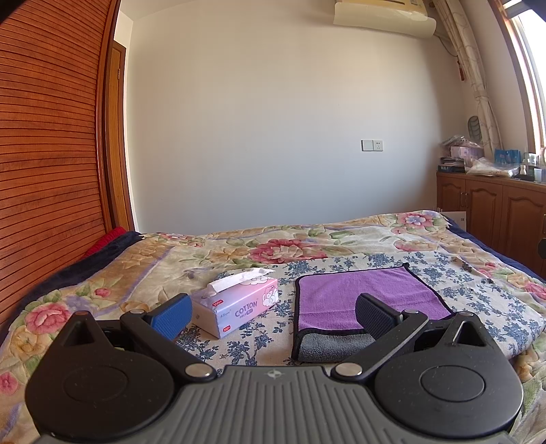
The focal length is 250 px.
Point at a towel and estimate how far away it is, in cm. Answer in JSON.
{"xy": [347, 295], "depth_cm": 48.9}
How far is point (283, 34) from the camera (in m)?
1.486
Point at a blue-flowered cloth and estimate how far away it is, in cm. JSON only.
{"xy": [484, 293], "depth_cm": 39.1}
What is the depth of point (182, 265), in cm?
78.4
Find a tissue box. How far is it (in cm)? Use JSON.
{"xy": [238, 307], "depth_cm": 40.3}
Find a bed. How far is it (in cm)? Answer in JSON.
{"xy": [170, 259], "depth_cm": 80.5}
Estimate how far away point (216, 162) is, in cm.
176.5
